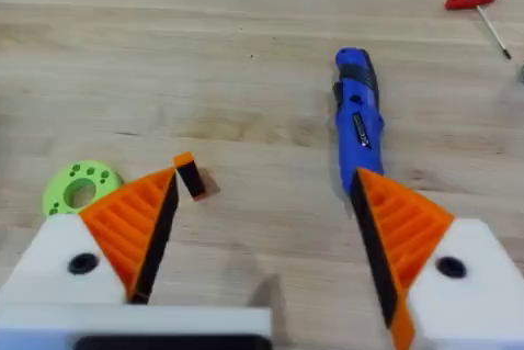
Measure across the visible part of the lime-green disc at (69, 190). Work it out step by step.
Real size: about 8.7 cm
Edge pixels: (42, 207), (108, 167)
Size in pixels = sqrt((108 - 42)^2 + (207 - 167)^2) = 77 px
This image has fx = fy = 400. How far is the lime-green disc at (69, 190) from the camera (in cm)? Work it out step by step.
Distance from the camera = focal length * real size / size in pixels = 400 * 8.7 / 77 = 45.2 cm
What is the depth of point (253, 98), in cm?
53.9
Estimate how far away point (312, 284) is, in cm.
42.2
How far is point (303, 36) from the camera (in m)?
0.583
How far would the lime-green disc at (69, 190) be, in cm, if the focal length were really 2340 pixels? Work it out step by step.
Distance from the camera = focal length * real size / size in pixels = 2340 * 8.7 / 77 = 264.4 cm
